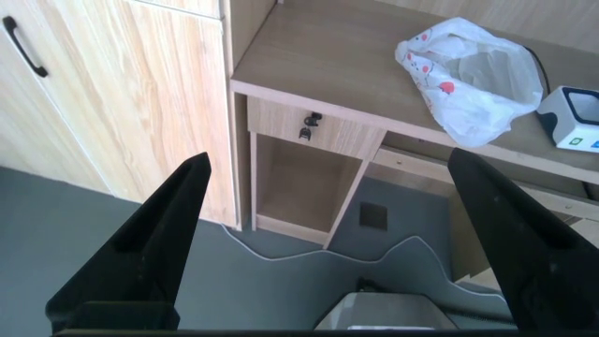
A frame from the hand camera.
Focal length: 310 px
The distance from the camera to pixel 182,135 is 73.0 cm.
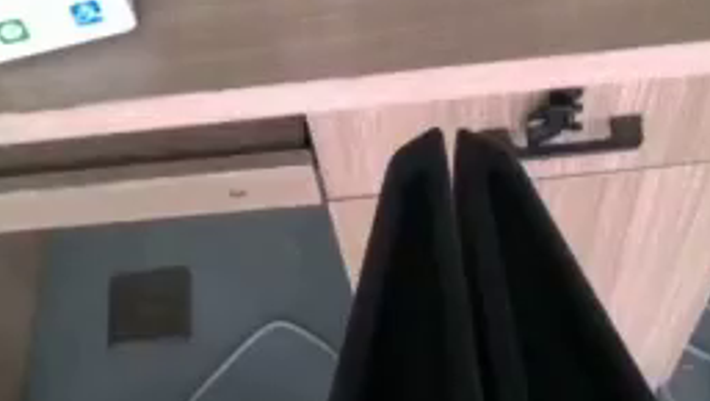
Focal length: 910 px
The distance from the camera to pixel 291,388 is 113.3 cm.
